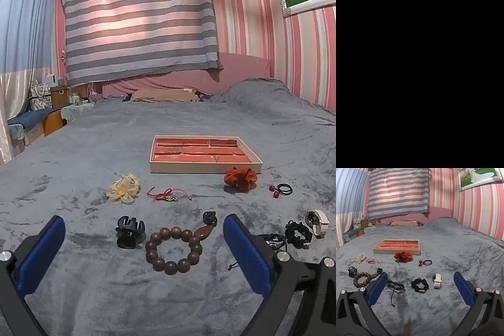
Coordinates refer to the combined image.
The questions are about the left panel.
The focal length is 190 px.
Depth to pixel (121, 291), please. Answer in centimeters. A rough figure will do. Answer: 22
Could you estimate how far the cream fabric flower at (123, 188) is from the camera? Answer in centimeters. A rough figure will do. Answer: 42
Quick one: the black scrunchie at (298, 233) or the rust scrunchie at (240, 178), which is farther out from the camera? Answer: rust scrunchie
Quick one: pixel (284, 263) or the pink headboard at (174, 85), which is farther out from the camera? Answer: pink headboard at (174, 85)
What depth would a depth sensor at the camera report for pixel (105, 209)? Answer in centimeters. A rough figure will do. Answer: 39
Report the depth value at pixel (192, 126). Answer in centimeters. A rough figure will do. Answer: 98
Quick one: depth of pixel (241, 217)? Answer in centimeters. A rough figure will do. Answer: 37
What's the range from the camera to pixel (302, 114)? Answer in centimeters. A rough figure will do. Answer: 83
